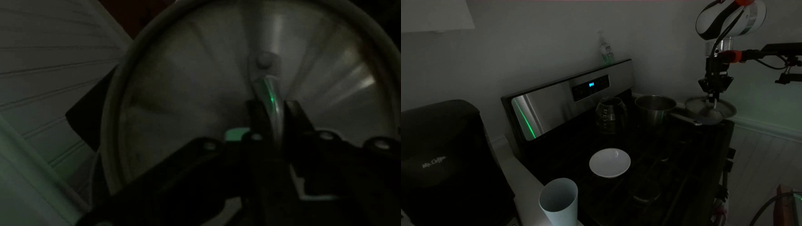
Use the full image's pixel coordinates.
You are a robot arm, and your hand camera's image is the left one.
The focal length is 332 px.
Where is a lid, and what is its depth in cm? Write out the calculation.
Pixel: (192, 61)
Opposite edges: (107, 96), (399, 53)
Span in pixels = √((399 − 107)² + (96 − 53)²) = 295 px
Physical span ≈ 16.8 cm
Distance = focal length × physical span / span in pixels = 332 × 16.8 / 295 = 18.9 cm
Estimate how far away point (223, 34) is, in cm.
19.4
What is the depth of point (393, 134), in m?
0.187
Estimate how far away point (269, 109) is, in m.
0.164
